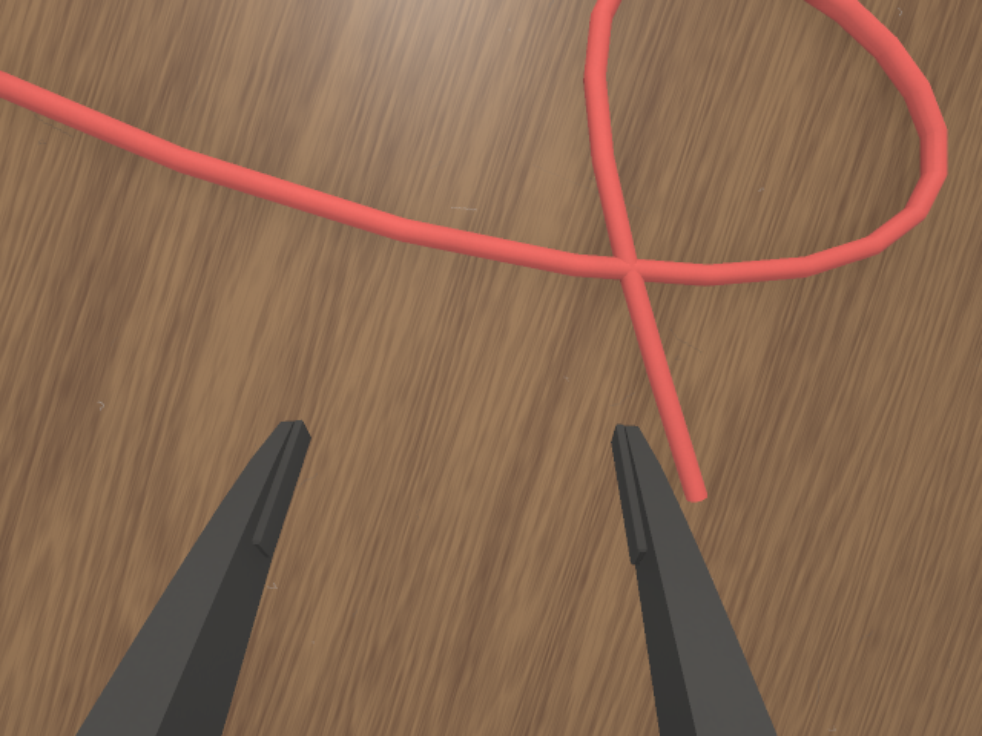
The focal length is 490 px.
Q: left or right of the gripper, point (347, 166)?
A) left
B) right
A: A
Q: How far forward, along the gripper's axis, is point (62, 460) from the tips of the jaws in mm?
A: 10 millimetres.
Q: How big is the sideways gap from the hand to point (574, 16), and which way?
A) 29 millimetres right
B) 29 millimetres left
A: A
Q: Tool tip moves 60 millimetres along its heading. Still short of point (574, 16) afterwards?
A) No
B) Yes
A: B
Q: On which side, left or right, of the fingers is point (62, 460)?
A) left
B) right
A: A
